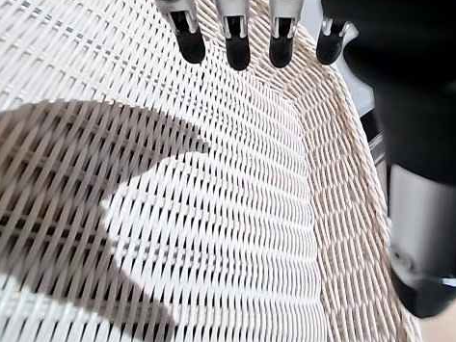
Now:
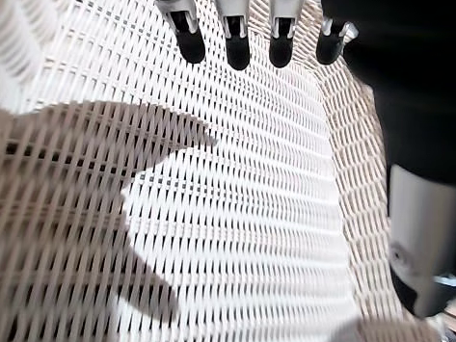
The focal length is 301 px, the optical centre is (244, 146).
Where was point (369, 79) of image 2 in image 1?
on the gripper
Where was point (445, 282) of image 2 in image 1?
on the gripper
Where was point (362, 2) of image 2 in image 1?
on the gripper
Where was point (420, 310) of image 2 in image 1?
on the gripper
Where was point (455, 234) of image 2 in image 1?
on the gripper
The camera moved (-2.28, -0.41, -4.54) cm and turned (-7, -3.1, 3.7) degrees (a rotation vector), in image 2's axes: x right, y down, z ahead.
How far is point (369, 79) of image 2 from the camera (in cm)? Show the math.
Match in image 1: it moves with the camera, so can't triangulate
Depth by eye ≈ 6.0 cm
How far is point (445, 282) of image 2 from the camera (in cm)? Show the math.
Match in image 1: it moves with the camera, so can't triangulate
Depth by eye ≈ 7.9 cm
